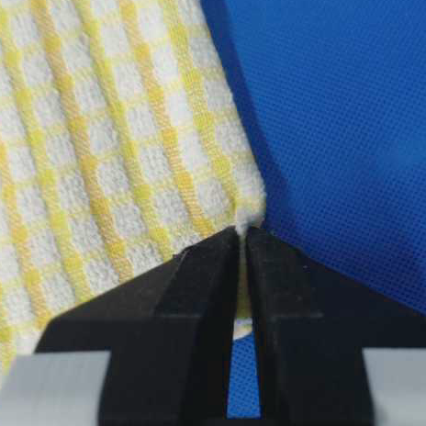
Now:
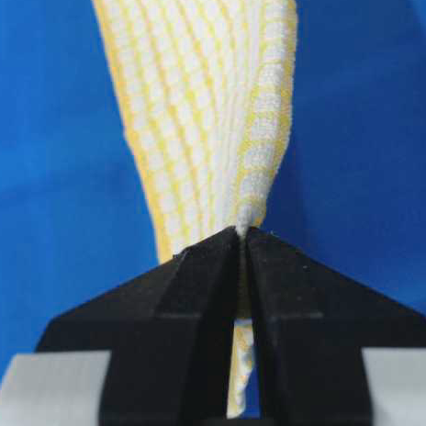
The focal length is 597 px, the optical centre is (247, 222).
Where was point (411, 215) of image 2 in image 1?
[374, 28]
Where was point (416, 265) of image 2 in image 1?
[383, 110]
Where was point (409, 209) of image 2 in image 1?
[369, 19]
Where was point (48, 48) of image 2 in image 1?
out of view
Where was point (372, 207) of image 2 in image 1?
[311, 18]
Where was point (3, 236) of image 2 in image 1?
out of view
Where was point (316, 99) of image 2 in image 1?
out of view
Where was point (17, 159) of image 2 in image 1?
out of view
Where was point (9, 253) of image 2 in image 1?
out of view
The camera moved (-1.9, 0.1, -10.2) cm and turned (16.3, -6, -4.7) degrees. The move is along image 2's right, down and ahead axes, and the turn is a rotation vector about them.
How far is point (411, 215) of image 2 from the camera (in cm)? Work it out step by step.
Match in image 1: (374, 28)
Lens distortion: small
Without the rotation = (374, 28) rotated by (-16.3, 6, 4.7) degrees = (442, 215)
Parallax in x = 442 - 411 = 31 px
Pixels from centre = 442 - 247 = 195 px
Depth = (focal length · move right - pixels from centre · move ahead) / parallax = (597 · (-1.9) - 195 · (-10.2)) / 31 = (-1134.3 - (-1989)) / 31 = 854.7 / 31 = 27.6 cm
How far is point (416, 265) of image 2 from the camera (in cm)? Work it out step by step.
Match in image 1: (383, 110)
Lens distortion: small
Without the rotation = (383, 110) rotated by (-16.3, 6, 4.7) degrees = (451, 295)
Parallax in x = 451 - 416 = 35 px
Pixels from centre = 451 - 247 = 204 px
Depth = (focal length · move right - pixels from centre · move ahead) / parallax = (597 · (-1.9) - 204 · (-10.2)) / 35 = (-1134.3 - (-2080.8)) / 35 = 946.5 / 35 = 27.0 cm
